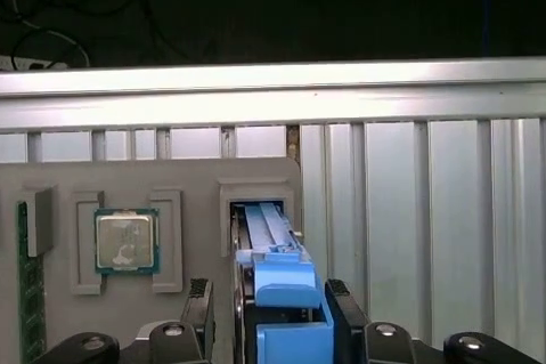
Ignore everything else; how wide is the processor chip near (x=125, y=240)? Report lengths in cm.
3.6 cm
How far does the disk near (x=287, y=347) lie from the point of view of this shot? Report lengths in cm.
11.7 cm
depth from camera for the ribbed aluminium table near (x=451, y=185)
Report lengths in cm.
28.1 cm
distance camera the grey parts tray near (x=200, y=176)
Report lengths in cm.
27.1 cm
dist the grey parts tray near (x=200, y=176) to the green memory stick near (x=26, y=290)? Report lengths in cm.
11.4 cm
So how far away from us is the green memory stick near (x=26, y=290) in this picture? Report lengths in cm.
24.8 cm
